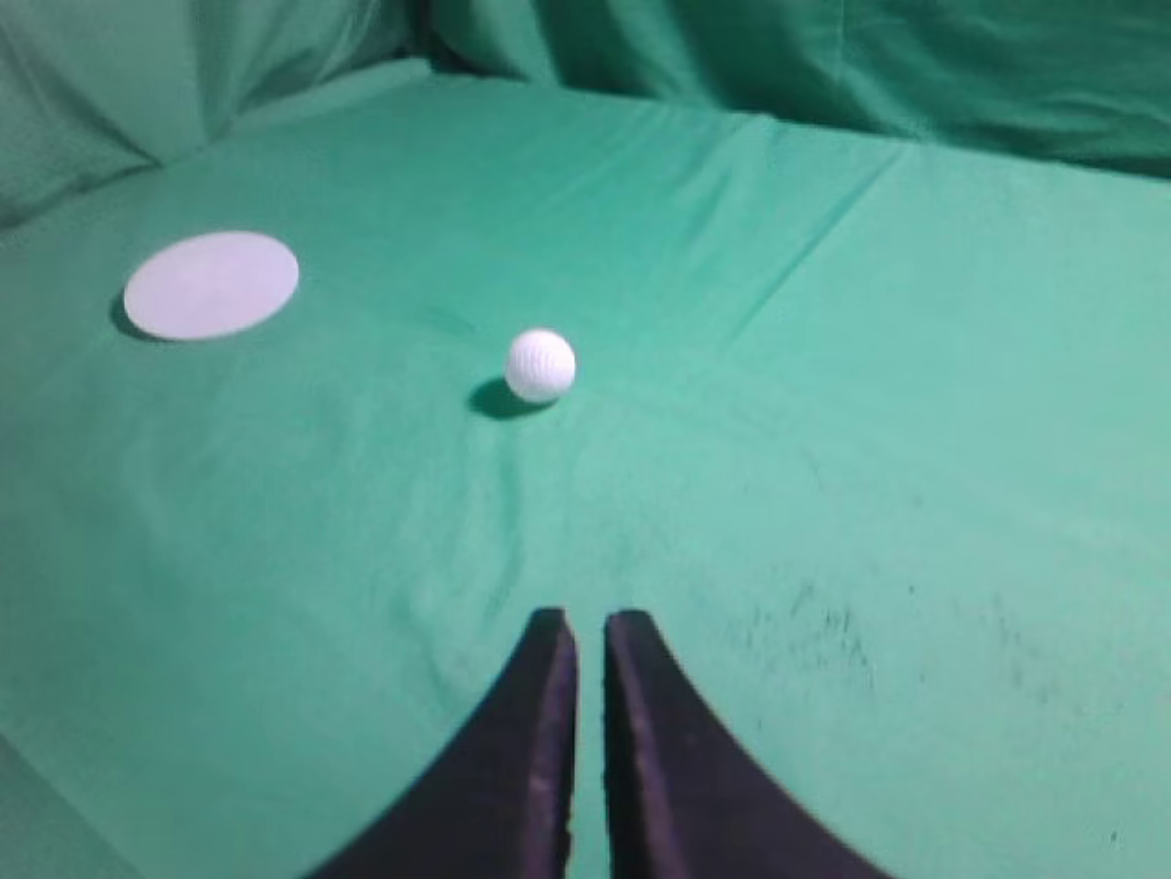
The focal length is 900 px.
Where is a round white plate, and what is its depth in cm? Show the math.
Position in the image: (213, 284)
Edges: (126, 302), (296, 268)
Size in the image = sqrt((296 - 126)**2 + (302 - 268)**2) = 173 px
Real size ~ 11.9 cm
Distance = focal length * real size / size in the image = 900 * 11.9 / 173 = 61.9 cm
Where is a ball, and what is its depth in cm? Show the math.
Position in the image: (542, 365)
Edges: (540, 328), (540, 403)
Size in the image = 403 - 328 = 75 px
Real size ~ 4.2 cm
Distance = focal length * real size / size in the image = 900 * 4.2 / 75 = 50.4 cm
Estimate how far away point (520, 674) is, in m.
0.095
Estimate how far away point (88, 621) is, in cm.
43.3
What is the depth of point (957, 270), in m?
0.561
